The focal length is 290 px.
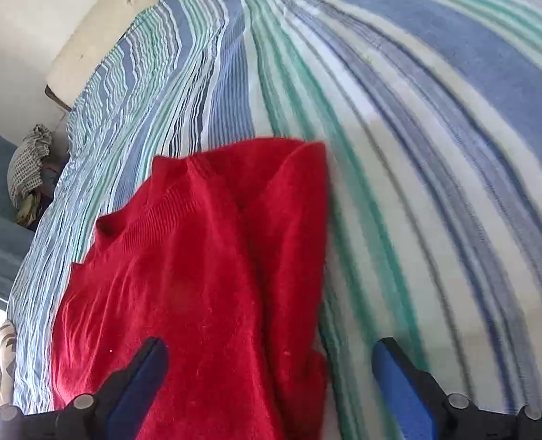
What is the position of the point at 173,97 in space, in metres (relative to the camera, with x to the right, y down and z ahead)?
(-0.168, -0.221, 0.469)

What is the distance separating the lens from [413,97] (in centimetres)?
14.4

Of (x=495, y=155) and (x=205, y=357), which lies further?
(x=205, y=357)

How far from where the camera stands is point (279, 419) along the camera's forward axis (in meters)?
0.102

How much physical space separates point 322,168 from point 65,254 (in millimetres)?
574

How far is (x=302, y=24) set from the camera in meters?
0.292

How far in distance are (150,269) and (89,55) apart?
1.654 metres

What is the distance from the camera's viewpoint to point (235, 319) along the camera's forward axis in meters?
0.140

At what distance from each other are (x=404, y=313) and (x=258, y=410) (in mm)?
75

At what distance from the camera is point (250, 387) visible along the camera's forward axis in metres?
0.117

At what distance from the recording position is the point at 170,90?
0.523 m

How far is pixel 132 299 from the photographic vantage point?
0.200m

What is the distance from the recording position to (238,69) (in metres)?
0.324

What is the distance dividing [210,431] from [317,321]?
3.07 inches

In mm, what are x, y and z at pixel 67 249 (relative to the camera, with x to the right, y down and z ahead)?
(-424, 47, 503)

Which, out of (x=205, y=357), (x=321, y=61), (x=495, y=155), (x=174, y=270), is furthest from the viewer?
(x=321, y=61)

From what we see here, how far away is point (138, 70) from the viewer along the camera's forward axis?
39.42 inches

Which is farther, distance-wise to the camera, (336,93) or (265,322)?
(336,93)

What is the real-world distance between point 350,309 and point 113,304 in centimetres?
19.0

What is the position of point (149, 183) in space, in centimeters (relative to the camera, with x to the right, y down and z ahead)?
(-12.2, -4.0, 27.9)

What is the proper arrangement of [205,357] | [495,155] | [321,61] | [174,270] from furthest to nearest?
[321,61]
[174,270]
[205,357]
[495,155]

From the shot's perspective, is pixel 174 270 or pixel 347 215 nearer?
pixel 347 215
